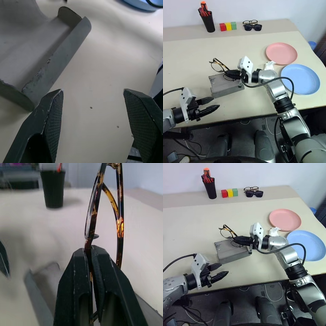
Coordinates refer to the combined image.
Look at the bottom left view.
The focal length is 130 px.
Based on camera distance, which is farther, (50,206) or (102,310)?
(50,206)

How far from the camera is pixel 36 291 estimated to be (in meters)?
0.161

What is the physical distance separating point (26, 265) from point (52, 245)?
7.4cm

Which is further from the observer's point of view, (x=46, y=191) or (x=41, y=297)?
(x=46, y=191)

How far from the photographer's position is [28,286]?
171 millimetres

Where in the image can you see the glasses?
(104,210)

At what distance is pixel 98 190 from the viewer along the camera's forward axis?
3.15 inches

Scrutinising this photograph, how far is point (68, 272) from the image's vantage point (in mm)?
70

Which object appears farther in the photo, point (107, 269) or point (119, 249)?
point (119, 249)

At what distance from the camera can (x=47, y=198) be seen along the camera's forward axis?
0.440m

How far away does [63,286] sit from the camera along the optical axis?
0.063 meters

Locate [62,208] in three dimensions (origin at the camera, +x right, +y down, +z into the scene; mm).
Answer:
(-67, -128, 468)

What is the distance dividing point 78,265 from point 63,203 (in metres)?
0.467

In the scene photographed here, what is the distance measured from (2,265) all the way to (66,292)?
0.429 feet

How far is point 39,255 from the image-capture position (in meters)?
0.255

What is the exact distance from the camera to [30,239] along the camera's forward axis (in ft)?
0.977

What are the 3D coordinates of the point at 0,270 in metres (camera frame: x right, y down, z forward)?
(-0.101, 0.032, 0.159)
